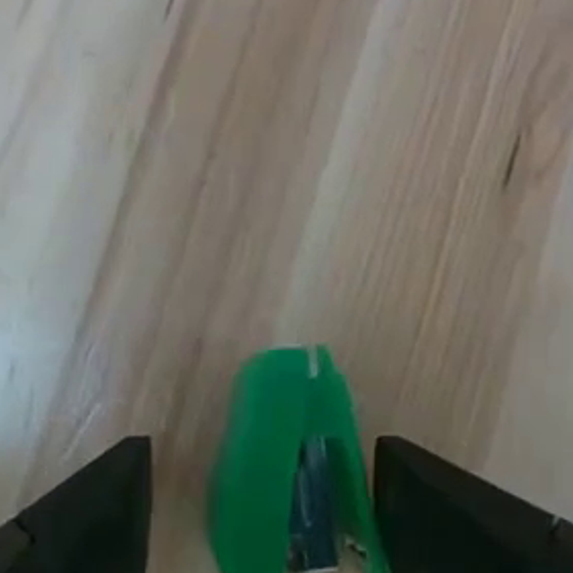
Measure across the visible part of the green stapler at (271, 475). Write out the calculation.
Actual size ≈ 2.6 cm
Opposite edges: (209, 488), (363, 458)
Size in pixels = √((363 − 209)² + (488 − 458)²) = 157 px
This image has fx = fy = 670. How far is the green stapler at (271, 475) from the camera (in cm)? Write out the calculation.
Distance from the camera = focal length × actual size ÷ size in pixels = 670 × 2.6 ÷ 157 = 11.1 cm
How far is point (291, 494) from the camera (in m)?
0.10
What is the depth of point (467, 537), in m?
0.07
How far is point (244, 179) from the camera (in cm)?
12.1
